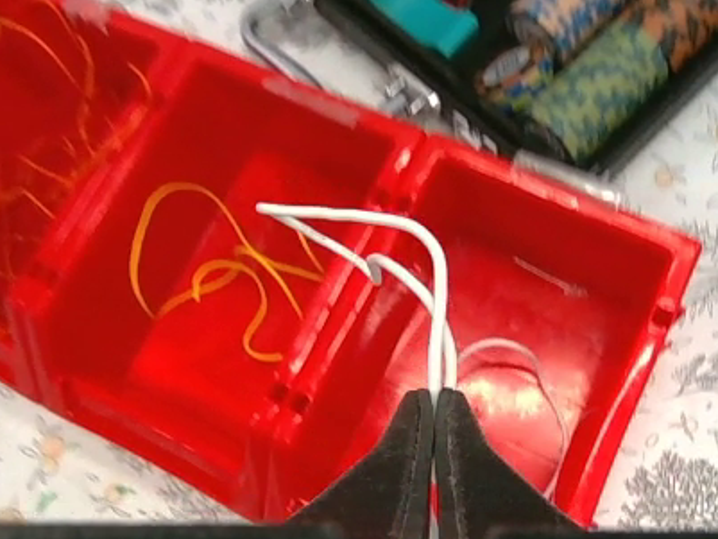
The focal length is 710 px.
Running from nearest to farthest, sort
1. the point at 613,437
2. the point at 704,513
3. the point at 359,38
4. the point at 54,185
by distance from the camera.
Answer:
1. the point at 613,437
2. the point at 704,513
3. the point at 359,38
4. the point at 54,185

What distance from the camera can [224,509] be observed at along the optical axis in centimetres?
34.4

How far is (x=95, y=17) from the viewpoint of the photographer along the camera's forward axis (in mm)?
345

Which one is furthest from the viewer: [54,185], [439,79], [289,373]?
[54,185]

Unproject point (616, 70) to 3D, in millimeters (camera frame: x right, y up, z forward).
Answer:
(120, 92, 321)

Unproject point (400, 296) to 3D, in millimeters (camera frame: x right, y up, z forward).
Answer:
(19, -12, 319)

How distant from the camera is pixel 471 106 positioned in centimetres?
34.0

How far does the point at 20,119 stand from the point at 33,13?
0.068 metres

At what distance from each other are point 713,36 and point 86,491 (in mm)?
383

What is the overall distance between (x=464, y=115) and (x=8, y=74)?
23.9 centimetres

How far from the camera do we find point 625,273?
29.3 centimetres

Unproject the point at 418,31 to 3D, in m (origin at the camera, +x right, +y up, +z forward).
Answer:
(0.031, 0.121, 0.367)

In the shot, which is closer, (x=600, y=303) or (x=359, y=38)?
(x=600, y=303)

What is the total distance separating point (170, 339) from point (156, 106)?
11.7 cm

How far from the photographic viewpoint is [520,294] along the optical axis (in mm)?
342

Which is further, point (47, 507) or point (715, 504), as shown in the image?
point (47, 507)

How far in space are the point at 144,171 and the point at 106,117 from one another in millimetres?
109

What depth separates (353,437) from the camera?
13.27 inches

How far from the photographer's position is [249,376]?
0.357m

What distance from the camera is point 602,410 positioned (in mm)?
253

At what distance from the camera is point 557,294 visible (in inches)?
13.32

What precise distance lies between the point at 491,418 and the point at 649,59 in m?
0.184
